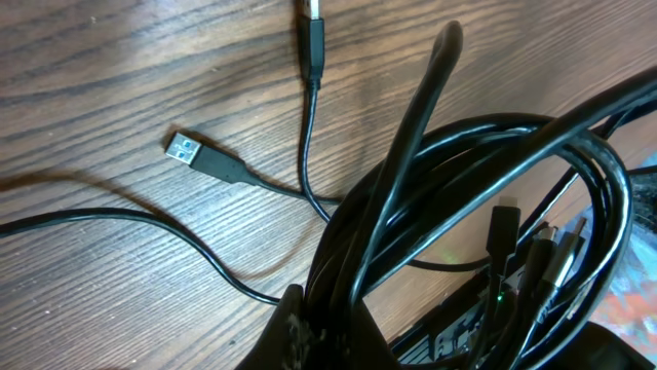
foreground pick, the spot at (85, 63) vs the spot at (147, 135)	The spot at (85, 63)
less depth (the spot at (460, 128) vs the spot at (35, 261))	The spot at (460, 128)
depth to the spot at (588, 204)	550 mm
viewer distance to the spot at (46, 131)	131 mm
the spot at (219, 17) z distance from camera	144 mm
Distance (the spot at (147, 135), the spot at (46, 131))	36 mm
